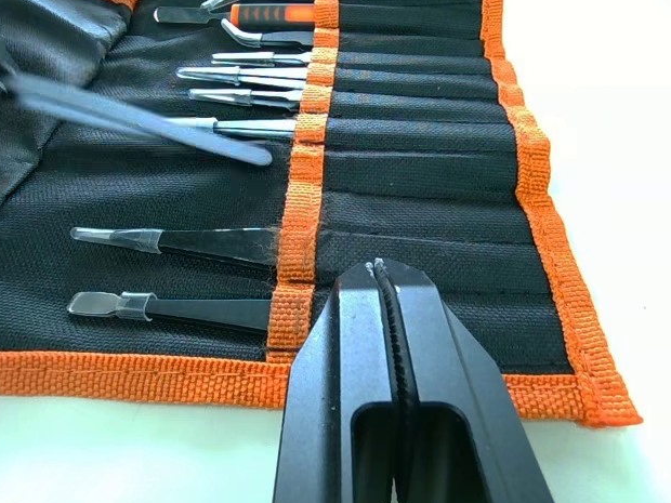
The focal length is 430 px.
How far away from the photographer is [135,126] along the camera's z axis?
0.418ft

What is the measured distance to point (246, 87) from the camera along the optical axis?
15.6 centimetres

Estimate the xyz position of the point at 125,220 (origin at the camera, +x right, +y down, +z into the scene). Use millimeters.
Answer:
(-58, -9, 117)

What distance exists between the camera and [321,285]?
10.7 centimetres

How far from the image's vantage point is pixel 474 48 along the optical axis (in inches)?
7.00

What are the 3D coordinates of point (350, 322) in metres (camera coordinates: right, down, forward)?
(0.002, 0.011, 0.069)

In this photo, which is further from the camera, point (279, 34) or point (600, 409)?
point (279, 34)

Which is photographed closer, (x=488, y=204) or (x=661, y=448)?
(x=661, y=448)

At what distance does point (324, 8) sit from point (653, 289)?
168 millimetres

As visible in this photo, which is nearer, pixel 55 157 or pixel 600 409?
pixel 600 409

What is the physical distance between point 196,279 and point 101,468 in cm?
4.6

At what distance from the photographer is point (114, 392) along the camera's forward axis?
96 mm

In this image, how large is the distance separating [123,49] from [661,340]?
0.208 meters

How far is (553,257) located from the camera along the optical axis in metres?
0.113

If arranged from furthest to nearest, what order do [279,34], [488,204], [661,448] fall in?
[279,34]
[488,204]
[661,448]

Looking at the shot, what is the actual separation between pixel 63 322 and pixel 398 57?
0.493ft

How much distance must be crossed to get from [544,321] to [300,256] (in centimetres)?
6.1

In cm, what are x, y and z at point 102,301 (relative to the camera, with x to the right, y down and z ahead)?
(-5.7, 1.2, 10.3)

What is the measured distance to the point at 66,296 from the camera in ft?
0.348

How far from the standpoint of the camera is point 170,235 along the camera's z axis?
0.111 m

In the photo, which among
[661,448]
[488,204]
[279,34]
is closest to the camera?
[661,448]

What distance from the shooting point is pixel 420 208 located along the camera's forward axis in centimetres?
12.5
